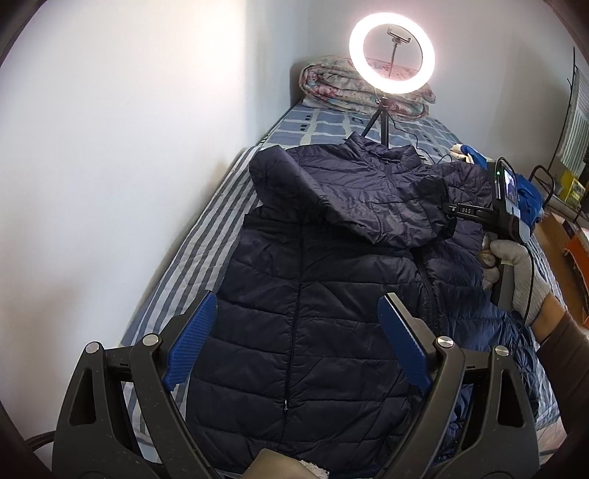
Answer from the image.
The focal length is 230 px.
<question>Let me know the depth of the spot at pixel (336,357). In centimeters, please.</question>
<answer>24.3 centimeters</answer>
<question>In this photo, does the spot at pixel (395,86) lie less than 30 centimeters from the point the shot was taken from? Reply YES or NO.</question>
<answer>NO</answer>
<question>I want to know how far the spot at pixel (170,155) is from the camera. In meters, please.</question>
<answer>0.335 meters</answer>
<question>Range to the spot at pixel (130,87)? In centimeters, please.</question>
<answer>19.5 centimeters</answer>
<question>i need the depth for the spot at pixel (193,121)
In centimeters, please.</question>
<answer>37.3 centimeters</answer>
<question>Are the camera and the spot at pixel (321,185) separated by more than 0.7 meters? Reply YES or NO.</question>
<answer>NO</answer>
